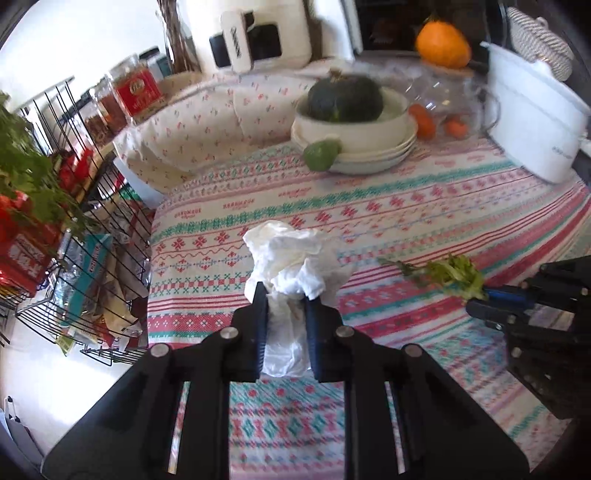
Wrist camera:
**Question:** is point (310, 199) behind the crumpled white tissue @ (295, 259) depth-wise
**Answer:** yes

